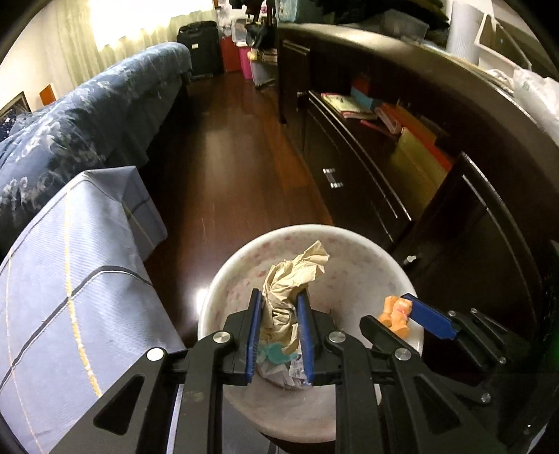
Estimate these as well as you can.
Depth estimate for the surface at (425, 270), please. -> around 29.9cm
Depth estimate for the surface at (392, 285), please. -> around 21.1cm
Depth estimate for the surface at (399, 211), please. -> around 35.5cm
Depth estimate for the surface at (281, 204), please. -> around 83.7cm
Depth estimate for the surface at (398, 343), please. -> around 7.1cm
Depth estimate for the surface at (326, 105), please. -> around 58.5cm
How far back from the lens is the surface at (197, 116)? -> around 134.0cm
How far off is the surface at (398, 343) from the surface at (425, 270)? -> around 30.0cm
